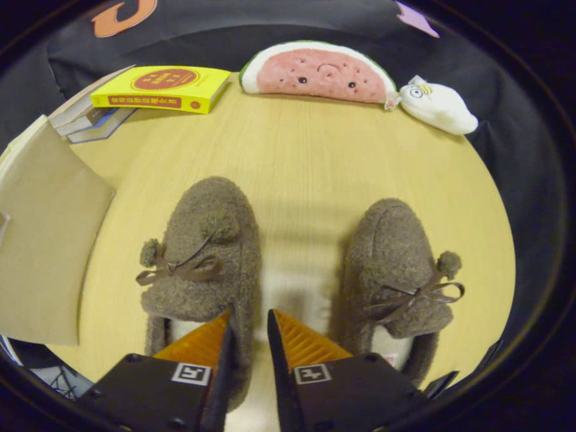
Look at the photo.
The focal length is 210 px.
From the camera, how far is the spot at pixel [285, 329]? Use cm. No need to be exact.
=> The camera is 11cm from the spot at pixel [285, 329].
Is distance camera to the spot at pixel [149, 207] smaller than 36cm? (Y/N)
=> Y
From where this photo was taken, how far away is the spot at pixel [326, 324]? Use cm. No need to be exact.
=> 16cm from the camera.
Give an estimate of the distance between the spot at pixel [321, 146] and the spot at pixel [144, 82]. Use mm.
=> Best guess: 374mm.
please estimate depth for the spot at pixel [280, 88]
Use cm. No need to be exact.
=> Roughly 31cm.
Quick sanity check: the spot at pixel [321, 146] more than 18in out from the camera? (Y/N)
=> N
